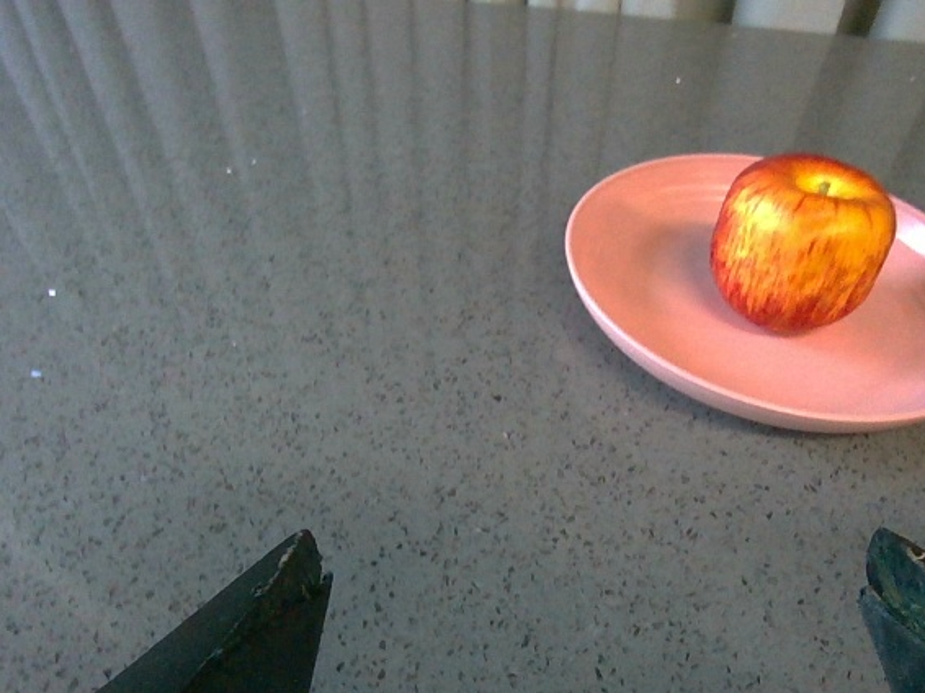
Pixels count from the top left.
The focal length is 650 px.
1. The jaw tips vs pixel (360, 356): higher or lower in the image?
lower
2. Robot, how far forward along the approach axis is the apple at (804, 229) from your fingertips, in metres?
0.169 m
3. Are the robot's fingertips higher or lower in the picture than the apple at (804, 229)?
lower
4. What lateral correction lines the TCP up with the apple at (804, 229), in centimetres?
9.9 cm to the right
